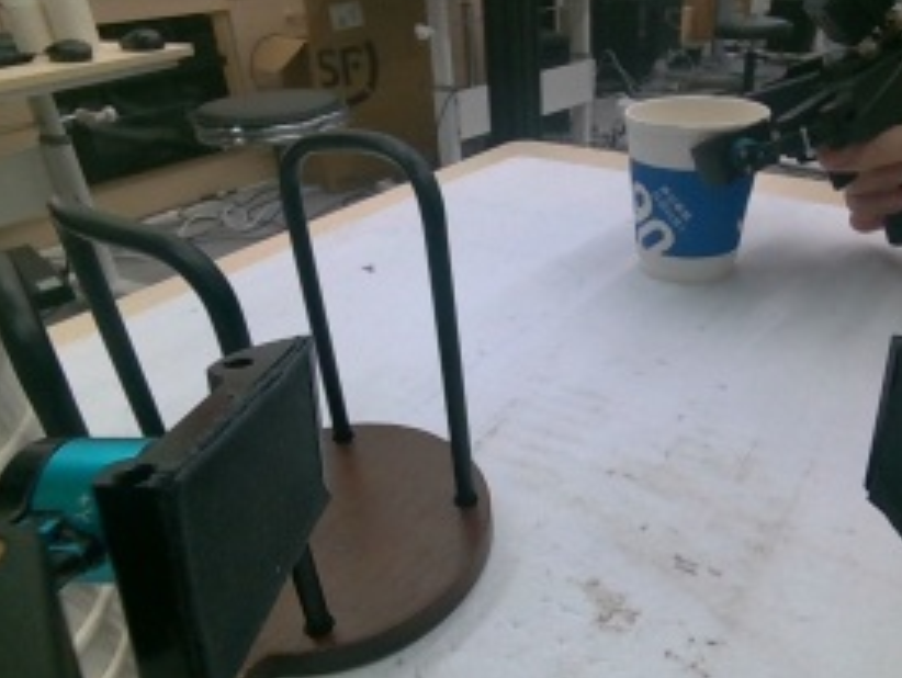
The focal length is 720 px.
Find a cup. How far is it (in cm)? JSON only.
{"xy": [689, 212], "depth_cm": 39.0}
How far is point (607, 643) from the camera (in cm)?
21.1
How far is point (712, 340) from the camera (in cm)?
36.3
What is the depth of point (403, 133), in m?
2.57
